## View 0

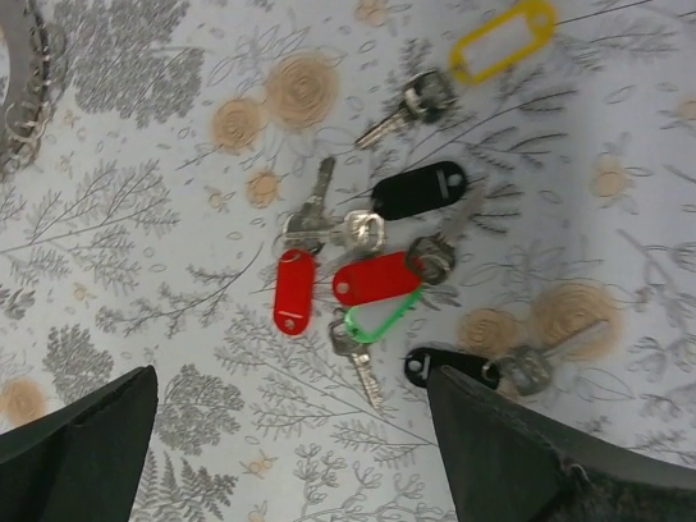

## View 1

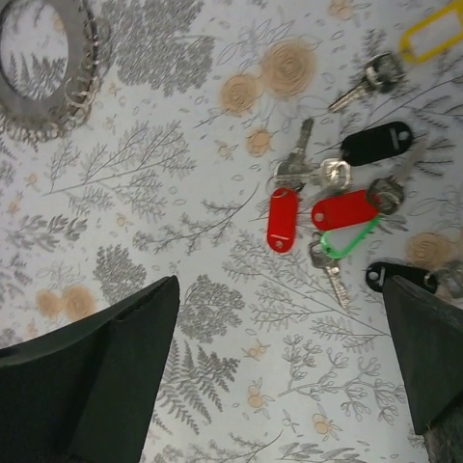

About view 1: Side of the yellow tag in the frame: right.
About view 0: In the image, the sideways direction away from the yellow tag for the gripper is left.
